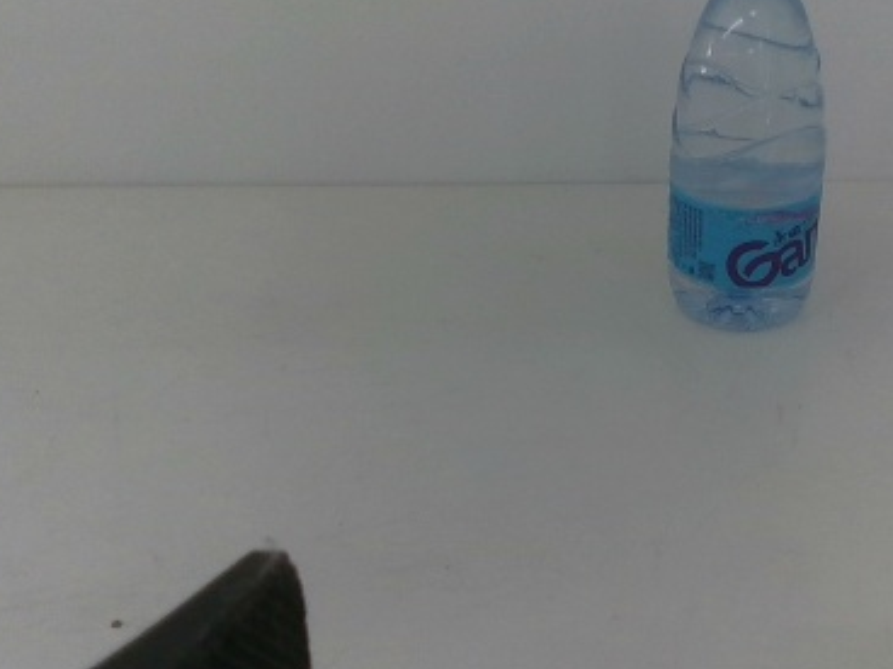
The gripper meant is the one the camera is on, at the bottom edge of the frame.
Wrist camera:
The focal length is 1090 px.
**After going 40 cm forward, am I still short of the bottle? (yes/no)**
No.

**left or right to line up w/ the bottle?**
Right.

